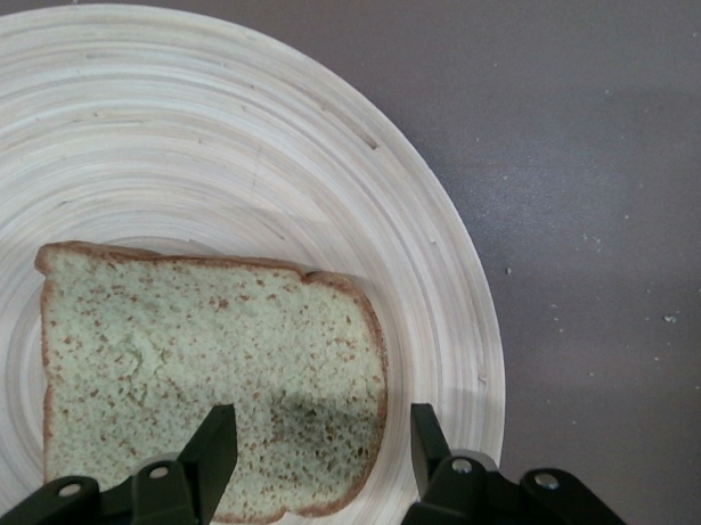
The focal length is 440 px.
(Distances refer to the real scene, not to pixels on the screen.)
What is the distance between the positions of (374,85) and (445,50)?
0.121 feet

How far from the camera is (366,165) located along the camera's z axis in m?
0.17

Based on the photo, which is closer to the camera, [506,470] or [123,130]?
[123,130]

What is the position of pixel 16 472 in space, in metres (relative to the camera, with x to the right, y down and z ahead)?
(-0.154, 0.097, 0.202)

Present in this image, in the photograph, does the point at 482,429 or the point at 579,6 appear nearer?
the point at 482,429

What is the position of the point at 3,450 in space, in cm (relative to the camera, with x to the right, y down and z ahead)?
(-15.8, 8.6, 20.0)

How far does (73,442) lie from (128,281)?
72 millimetres

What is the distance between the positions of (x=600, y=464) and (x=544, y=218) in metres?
0.12

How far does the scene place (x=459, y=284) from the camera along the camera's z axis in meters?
0.17

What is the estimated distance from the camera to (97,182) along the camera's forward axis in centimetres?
18.2

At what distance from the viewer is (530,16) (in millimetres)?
205

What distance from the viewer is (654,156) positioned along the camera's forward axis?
0.21 meters

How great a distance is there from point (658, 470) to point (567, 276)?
108 mm

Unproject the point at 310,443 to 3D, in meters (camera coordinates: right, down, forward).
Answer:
(-0.017, 0.076, 0.185)

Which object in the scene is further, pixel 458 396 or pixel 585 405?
pixel 585 405

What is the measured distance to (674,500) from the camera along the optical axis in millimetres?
217

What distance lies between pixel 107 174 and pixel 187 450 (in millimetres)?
120

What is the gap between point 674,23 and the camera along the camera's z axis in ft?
0.68

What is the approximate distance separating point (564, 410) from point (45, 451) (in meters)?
0.23

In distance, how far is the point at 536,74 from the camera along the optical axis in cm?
20.6

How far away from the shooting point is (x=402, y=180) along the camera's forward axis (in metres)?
0.17
